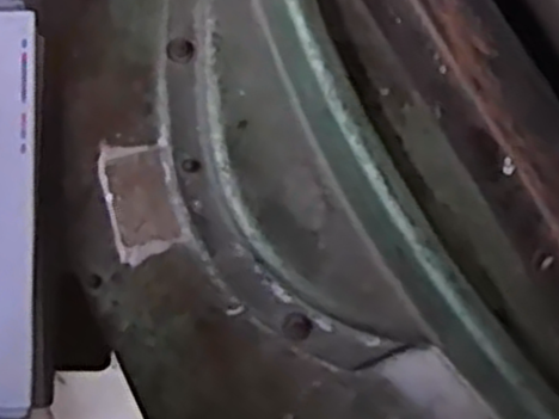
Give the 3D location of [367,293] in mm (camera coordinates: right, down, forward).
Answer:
(52, 50, 581)

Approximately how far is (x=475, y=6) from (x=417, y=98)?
0.073 metres

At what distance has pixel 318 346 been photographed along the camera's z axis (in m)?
0.590

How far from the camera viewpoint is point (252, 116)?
57.9 centimetres

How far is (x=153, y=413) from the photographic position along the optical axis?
57.7 cm

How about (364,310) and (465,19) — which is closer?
(465,19)

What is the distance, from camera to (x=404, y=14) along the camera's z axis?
547 mm

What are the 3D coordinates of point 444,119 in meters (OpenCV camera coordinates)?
(0.093, -0.051, 0.545)

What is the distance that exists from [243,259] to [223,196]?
4.2 centimetres

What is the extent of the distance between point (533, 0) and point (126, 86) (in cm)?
25.8

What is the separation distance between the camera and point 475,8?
49.1cm

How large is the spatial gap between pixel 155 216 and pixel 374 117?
154mm

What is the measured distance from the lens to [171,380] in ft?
1.898

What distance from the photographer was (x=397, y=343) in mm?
596

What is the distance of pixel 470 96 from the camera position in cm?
54.2

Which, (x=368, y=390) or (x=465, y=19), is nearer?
(x=465, y=19)

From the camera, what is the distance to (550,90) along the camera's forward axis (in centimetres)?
48.0

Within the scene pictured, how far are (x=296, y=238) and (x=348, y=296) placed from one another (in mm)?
47

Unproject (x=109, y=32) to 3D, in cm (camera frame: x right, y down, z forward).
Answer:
(-11.0, -11.5, 59.4)

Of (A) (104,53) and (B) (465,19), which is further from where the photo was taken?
(A) (104,53)

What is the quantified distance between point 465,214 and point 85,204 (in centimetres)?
23.1
